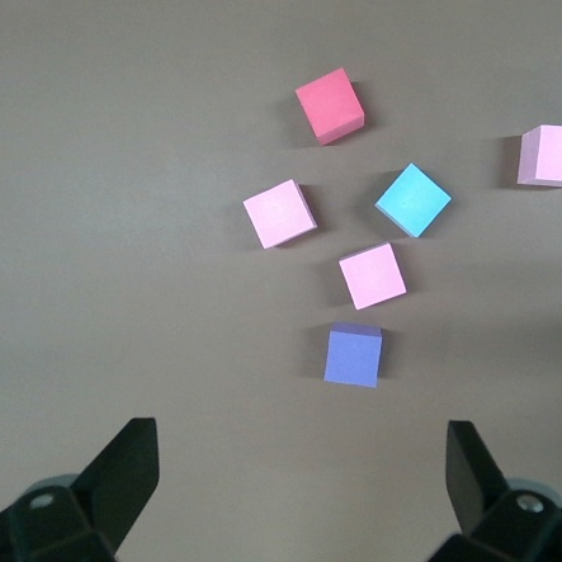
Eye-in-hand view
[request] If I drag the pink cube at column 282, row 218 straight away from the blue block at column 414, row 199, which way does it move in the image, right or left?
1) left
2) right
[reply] 1)
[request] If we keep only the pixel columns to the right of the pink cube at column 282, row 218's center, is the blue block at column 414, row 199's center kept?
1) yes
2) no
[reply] 1)
